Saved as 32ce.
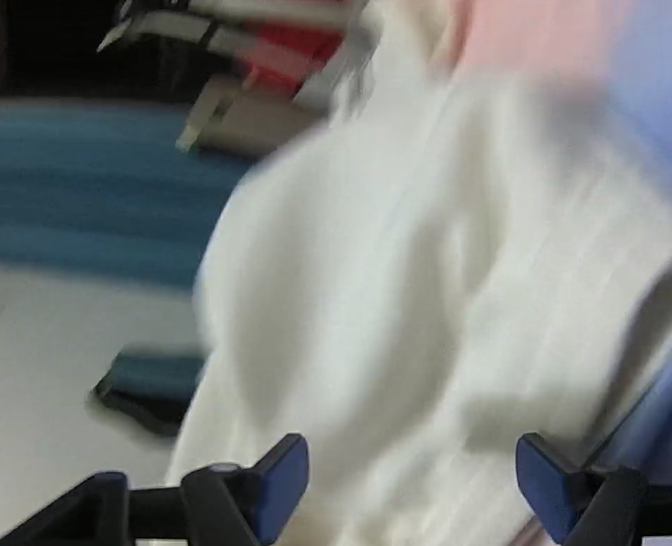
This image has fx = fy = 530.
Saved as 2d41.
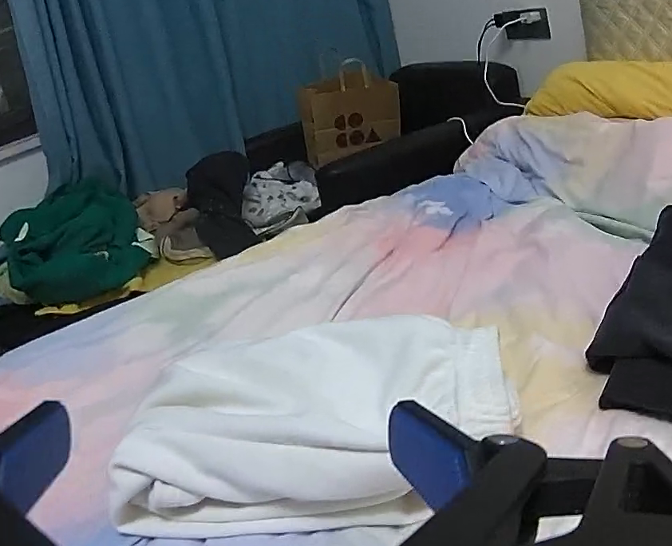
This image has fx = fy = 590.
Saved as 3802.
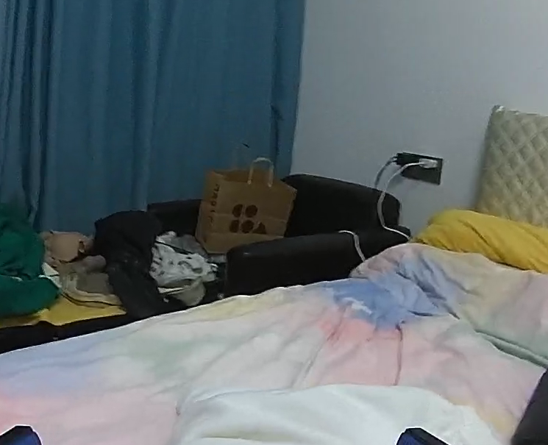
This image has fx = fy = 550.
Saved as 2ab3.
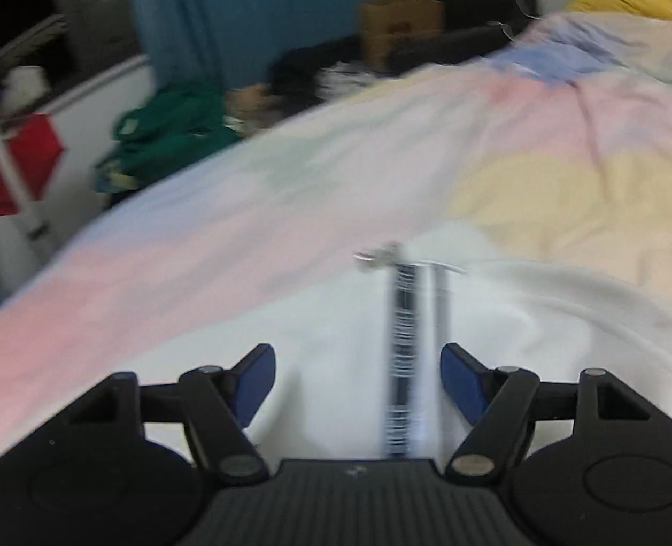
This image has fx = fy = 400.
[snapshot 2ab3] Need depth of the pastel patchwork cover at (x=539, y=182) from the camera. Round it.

0.3 m

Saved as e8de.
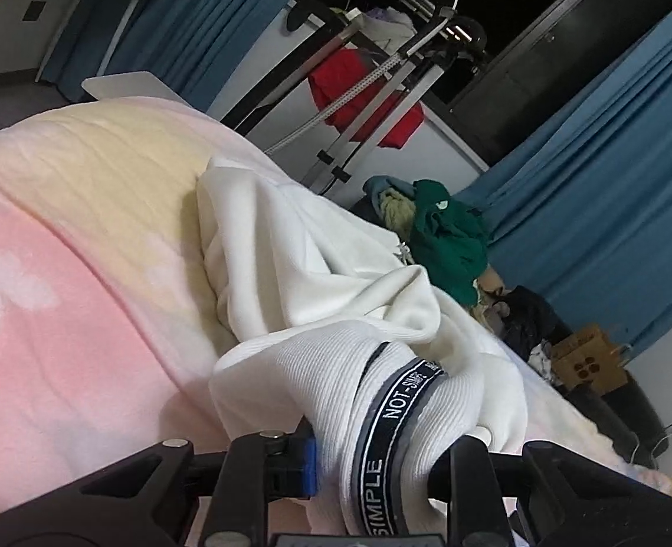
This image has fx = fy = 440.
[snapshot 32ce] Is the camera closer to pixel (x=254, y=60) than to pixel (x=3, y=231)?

Yes

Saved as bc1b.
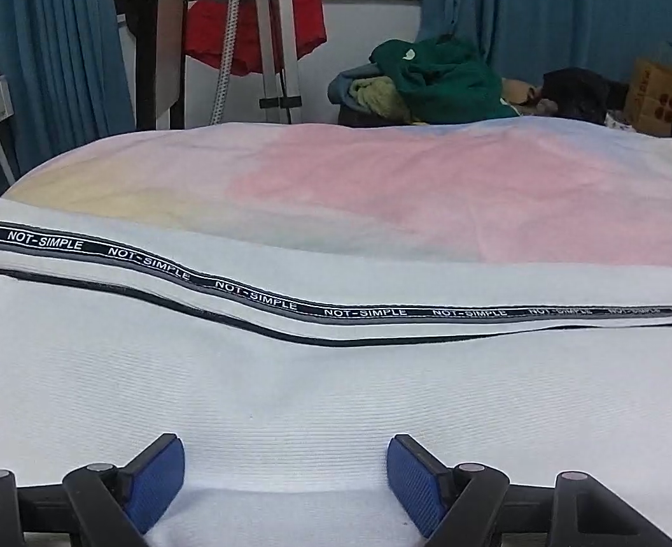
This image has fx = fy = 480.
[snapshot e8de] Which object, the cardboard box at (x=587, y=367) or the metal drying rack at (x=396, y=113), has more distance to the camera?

The cardboard box

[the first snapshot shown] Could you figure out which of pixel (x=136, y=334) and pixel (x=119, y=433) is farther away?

Pixel (x=136, y=334)

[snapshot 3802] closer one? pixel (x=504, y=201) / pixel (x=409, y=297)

Pixel (x=409, y=297)

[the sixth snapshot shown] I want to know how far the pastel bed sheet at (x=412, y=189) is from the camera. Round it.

0.4 m

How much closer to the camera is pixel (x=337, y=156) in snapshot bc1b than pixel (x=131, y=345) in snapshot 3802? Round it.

0.4 m

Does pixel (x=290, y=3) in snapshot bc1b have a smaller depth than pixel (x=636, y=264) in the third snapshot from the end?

No

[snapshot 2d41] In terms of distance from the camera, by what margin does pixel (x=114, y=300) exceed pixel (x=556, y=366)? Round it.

0.9 m

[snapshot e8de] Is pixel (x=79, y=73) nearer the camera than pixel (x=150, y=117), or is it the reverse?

Pixel (x=150, y=117)

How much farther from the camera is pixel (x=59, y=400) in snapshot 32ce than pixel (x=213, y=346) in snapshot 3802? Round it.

0.9 m

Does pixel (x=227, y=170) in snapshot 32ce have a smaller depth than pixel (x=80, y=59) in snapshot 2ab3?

No

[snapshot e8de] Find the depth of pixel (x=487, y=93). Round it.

1.8 m

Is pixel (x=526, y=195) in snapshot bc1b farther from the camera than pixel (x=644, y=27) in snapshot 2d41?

No

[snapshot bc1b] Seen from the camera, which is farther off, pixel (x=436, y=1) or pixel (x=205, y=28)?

Pixel (x=436, y=1)

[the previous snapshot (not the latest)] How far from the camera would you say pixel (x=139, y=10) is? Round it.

1.5 m

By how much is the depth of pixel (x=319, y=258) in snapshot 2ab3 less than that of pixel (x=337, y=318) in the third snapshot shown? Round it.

0.9 m

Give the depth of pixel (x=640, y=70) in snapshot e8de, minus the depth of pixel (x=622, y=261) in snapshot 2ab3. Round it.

1.2 m

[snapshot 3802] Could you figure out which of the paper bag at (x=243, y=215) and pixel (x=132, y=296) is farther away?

The paper bag at (x=243, y=215)

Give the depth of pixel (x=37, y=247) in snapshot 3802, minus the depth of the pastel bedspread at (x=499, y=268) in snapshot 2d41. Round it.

1.0 m

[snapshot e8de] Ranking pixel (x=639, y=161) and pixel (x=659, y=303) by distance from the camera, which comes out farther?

Pixel (x=659, y=303)

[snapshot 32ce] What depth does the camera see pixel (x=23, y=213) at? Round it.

2.0 m

